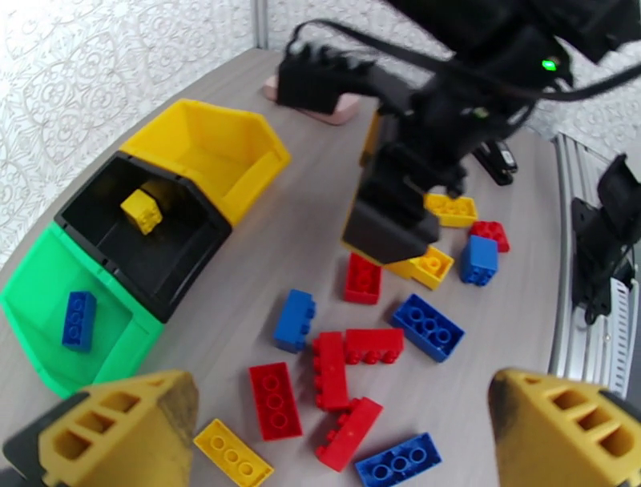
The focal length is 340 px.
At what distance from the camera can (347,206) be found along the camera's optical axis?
39.1cm

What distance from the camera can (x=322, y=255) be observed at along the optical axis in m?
0.349

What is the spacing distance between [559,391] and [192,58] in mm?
743

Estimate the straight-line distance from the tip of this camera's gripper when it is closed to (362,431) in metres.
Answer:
0.163

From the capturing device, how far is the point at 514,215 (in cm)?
39.9

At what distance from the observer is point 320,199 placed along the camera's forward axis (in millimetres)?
394

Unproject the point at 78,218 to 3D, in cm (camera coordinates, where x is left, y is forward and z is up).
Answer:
(29.3, 28.9, 1.7)

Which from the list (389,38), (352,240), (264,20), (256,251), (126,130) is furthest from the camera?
(264,20)

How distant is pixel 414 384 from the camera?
0.269m

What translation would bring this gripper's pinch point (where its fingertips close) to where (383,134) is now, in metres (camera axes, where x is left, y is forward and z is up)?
(-0.027, 0.111, 0.110)

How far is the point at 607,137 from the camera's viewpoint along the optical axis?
0.495m

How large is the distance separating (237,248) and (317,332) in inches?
4.95

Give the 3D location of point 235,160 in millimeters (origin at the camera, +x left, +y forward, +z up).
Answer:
(135, 428, 98)

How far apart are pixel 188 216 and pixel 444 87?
28.4 cm

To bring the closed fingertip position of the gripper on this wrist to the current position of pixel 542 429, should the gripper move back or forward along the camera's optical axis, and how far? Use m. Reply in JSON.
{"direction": "back", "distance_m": 0.032}

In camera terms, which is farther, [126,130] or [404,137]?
[126,130]

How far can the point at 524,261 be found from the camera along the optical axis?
356mm

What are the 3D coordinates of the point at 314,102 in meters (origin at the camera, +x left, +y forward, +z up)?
(0.014, 0.204, 0.085)

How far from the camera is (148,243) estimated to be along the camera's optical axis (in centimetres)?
34.2

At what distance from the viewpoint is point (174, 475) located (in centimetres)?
6.7

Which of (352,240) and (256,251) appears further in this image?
(256,251)

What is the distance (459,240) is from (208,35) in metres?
0.635

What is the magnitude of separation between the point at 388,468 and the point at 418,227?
0.608 ft

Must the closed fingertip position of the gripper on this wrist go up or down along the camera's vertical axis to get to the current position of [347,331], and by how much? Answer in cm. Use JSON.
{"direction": "down", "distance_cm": 3.2}

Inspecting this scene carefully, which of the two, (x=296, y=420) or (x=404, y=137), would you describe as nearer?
(x=404, y=137)

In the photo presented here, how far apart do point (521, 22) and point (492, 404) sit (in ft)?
0.586

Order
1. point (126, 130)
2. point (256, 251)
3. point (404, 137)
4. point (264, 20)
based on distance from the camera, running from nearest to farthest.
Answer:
point (404, 137) < point (256, 251) < point (126, 130) < point (264, 20)
